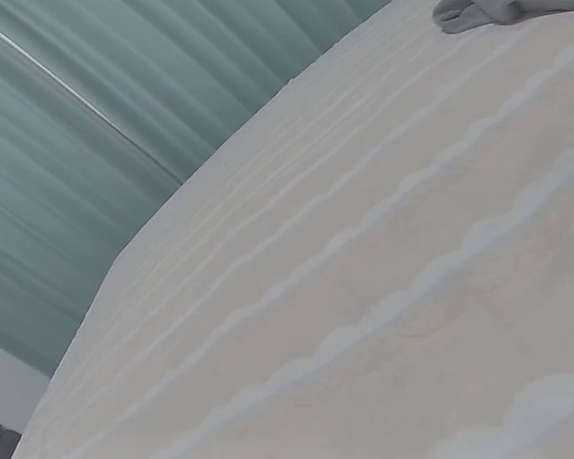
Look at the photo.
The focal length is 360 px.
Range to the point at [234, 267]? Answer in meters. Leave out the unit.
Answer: 0.314
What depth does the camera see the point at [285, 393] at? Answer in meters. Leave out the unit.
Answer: 0.155
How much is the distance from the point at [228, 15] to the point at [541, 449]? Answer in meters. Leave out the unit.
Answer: 1.545
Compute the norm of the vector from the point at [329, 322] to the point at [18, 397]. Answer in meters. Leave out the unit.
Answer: 2.383
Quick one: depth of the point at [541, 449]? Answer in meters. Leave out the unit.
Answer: 0.072
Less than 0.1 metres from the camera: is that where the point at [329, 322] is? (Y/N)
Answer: N
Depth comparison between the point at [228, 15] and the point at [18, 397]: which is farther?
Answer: point at [18, 397]
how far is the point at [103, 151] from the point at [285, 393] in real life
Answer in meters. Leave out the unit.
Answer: 1.573
